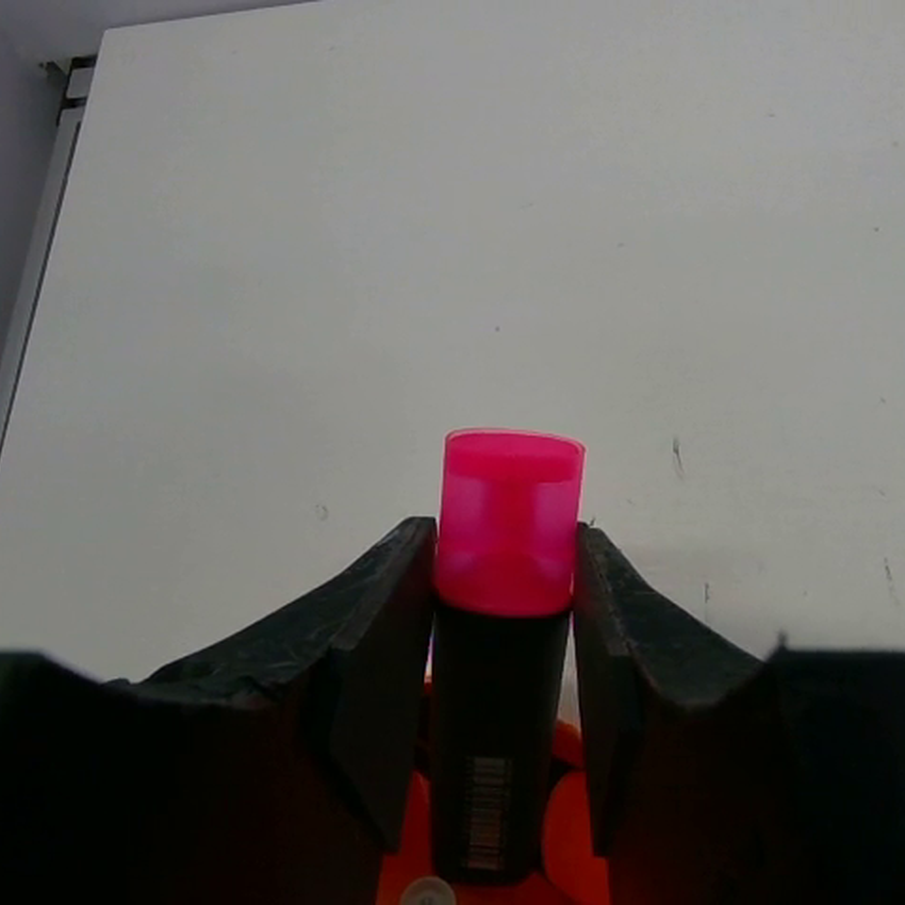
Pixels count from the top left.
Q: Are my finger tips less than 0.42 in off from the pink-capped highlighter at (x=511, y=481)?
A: nope
